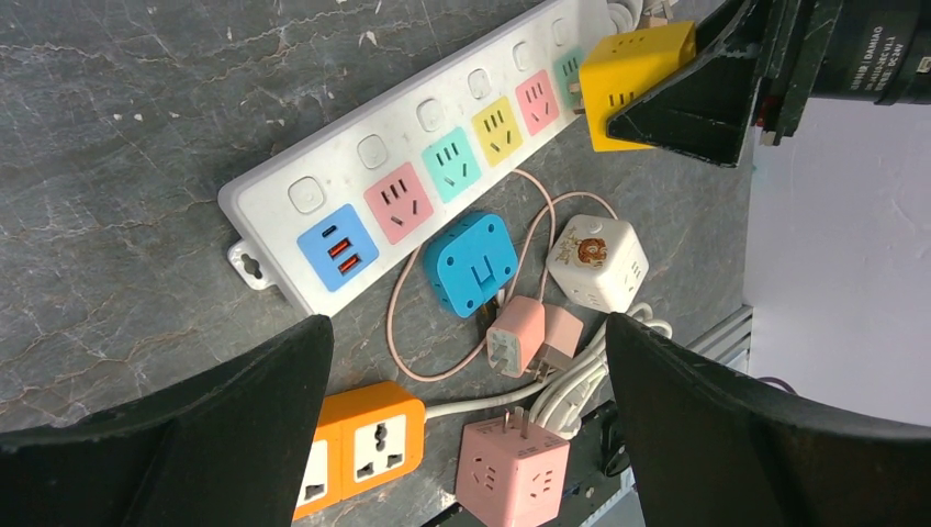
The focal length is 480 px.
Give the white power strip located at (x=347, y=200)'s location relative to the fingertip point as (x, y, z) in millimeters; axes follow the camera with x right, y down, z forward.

-61, -51, 89

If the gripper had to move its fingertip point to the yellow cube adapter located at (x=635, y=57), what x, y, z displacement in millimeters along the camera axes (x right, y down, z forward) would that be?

96, -139, 125

